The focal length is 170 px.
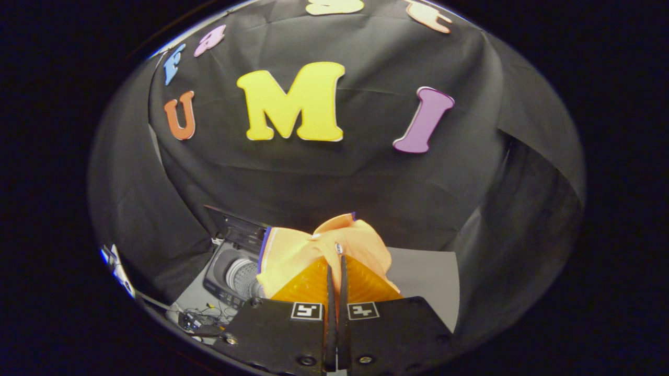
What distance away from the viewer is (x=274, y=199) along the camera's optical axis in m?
0.770

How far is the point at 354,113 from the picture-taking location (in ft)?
1.515

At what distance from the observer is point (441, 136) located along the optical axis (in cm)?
46.3

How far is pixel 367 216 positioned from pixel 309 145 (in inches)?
17.17

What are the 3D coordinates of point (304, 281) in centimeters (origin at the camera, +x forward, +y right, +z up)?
(9.7, -2.4, -7.1)

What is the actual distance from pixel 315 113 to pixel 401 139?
0.942 feet

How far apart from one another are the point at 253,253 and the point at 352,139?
594 millimetres

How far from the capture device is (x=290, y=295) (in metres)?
0.077

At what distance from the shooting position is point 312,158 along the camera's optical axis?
1.966ft

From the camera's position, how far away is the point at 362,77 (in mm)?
374

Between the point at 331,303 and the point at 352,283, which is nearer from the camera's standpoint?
the point at 331,303

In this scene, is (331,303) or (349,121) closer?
(331,303)

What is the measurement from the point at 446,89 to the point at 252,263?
0.986m

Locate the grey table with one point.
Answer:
(423, 277)

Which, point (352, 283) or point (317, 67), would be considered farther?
point (317, 67)

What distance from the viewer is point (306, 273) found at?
0.353 ft

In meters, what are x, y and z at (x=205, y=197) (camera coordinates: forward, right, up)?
(0.900, -0.936, -0.063)

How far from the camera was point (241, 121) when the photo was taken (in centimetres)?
51.1
